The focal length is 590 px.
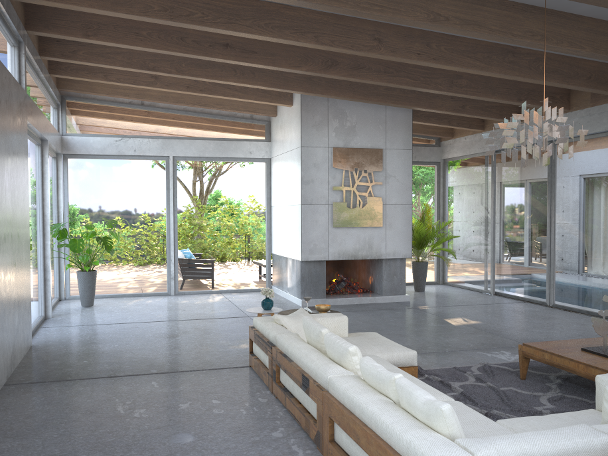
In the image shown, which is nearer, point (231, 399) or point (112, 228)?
point (231, 399)

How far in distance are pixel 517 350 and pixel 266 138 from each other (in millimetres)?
6791

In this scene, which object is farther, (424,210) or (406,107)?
(424,210)

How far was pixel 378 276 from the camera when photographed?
34.9ft

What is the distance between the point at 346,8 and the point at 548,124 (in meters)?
2.20

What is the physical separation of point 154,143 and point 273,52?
4.19 metres

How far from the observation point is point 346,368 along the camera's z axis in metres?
4.00

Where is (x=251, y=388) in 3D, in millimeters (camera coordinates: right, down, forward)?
(-467, 1436, 5236)

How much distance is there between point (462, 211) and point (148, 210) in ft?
20.8

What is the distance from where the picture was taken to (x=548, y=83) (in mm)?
7745

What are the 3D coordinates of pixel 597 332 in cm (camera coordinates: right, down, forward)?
(252, 90, 509)

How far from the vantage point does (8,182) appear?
5709mm

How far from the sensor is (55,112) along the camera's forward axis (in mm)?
10568

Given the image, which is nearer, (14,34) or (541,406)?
(541,406)

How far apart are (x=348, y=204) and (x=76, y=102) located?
17.6 feet

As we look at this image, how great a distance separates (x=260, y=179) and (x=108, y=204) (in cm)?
297

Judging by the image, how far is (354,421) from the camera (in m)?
3.25

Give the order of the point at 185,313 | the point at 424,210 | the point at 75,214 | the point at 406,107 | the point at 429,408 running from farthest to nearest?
the point at 424,210
the point at 75,214
the point at 406,107
the point at 185,313
the point at 429,408

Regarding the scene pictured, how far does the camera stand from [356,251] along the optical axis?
10148 millimetres

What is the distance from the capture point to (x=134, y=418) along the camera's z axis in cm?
446

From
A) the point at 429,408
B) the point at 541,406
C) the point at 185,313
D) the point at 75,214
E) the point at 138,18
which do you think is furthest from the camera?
the point at 75,214

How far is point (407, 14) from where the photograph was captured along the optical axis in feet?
19.0

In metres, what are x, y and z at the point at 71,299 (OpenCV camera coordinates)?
(-4.29, 1.32, 10.74)
